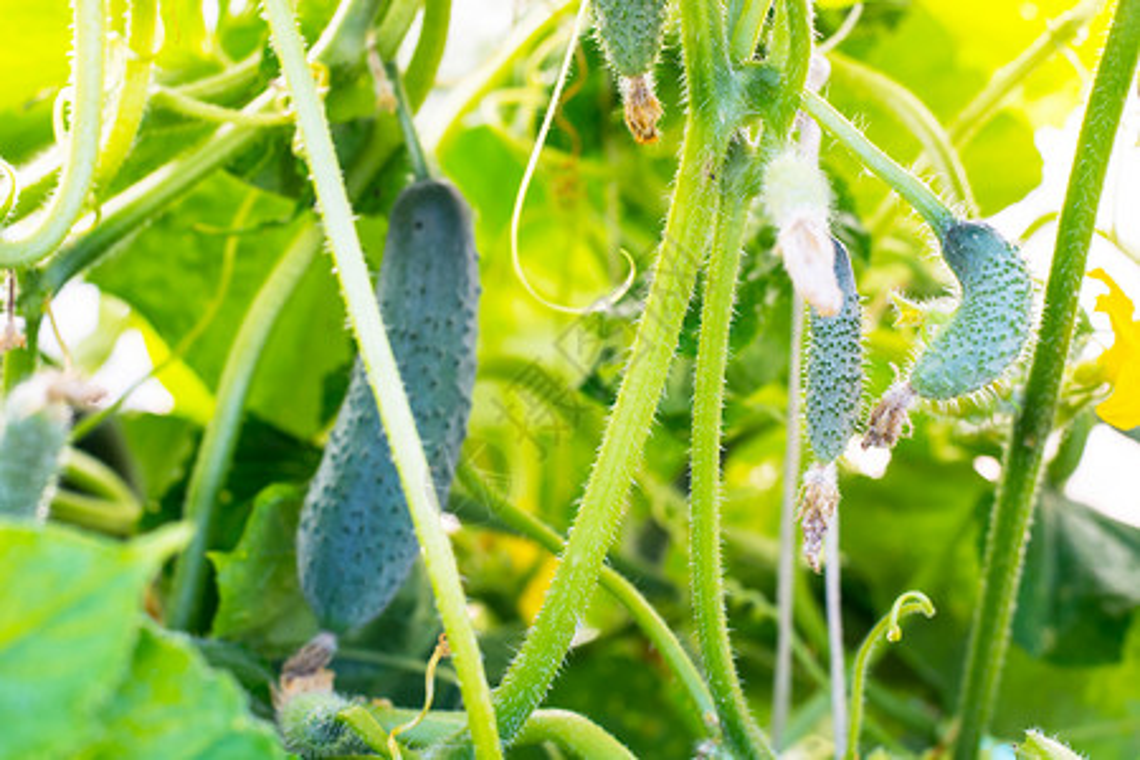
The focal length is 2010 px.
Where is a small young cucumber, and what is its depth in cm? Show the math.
Position in the image: (439, 404)
Edges: (338, 632), (454, 191)
Apparent span = sqrt((454 - 338)^2 + (632 - 191)^2) = 456 px
True span: about 10.2 cm
Distance from the camera = focal length * true span / apparent span = 2010 * 10.2 / 456 = 45.0 cm
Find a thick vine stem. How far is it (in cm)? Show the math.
Position in the image: (619, 437)
Edges: (507, 741), (705, 138)
Apparent span = sqrt((705 - 507)^2 + (741 - 138)^2) = 635 px
True span: about 11.8 cm
Distance from the camera = focal length * true span / apparent span = 2010 * 11.8 / 635 = 37.4 cm
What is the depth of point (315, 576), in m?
0.446
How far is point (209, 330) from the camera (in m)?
0.595
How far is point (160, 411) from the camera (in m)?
0.644
